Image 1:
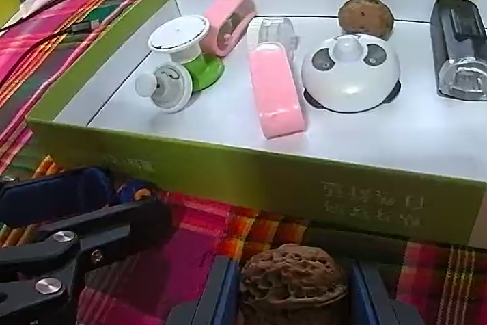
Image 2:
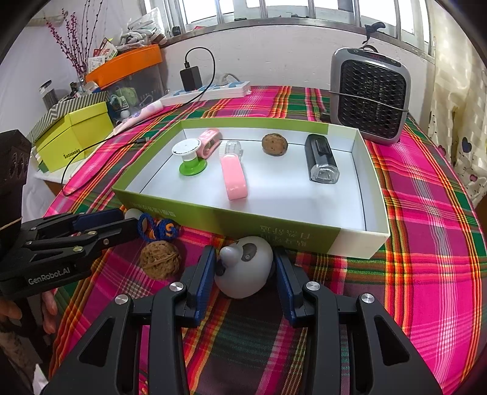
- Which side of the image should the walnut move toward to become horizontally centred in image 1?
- Left.
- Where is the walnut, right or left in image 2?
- Left.
